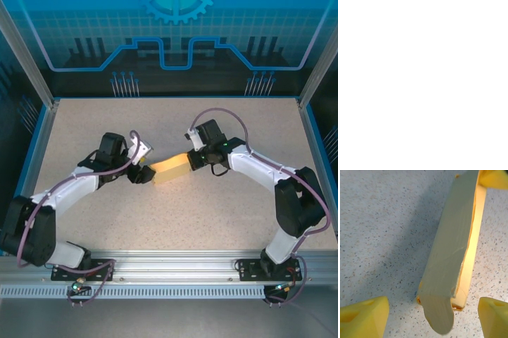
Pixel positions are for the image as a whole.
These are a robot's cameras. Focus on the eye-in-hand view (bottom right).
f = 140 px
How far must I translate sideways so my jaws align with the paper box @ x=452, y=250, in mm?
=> 16 mm to the right.
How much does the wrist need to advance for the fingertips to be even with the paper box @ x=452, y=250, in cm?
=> 3.6 cm.
